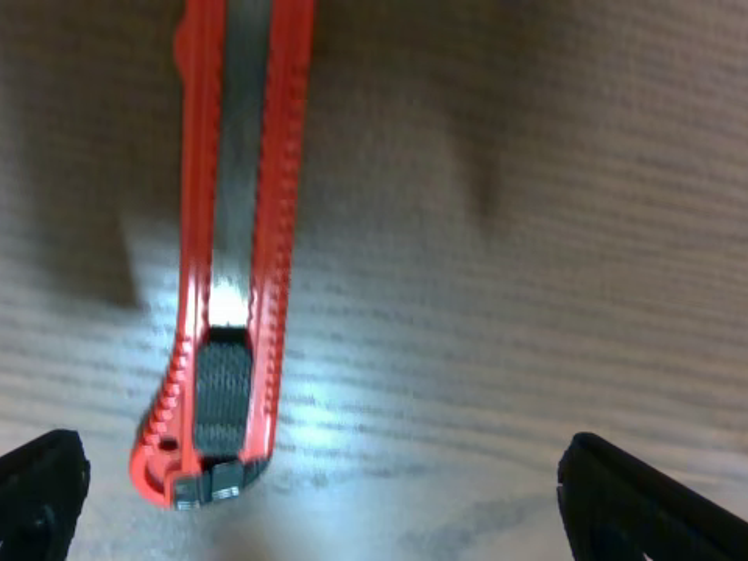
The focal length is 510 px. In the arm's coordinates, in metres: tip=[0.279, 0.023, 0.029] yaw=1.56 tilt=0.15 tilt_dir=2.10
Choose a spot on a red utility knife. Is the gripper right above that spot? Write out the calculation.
Red utility knife: at (242, 39)
Where the gripper would land: (294, 348)
Error right in the image ≈ -0.011 m
Error up in the image ≈ 0.074 m
Image right, in the arm's axes = (cos(yaw), sin(yaw)) = (cos(1.56), sin(1.56)) = (0.011, 1.000)
Image up, in the arm's axes = (-sin(yaw), cos(yaw)) = (-1.000, 0.011)
Move = error right × image right + error up × image up = -0.011 × (0.011, 1.000) + 0.074 × (-1.000, 0.011) = (-0.074, -0.010) m
Target = tip + move = (0.279, 0.023) + (-0.074, -0.010) = (0.205, 0.013) m
Length of the move = √((-0.074)² + (-0.010)²) = 0.075 m
Lined up (within 0.02 m)? 0.075 ≥ 0.02, so no
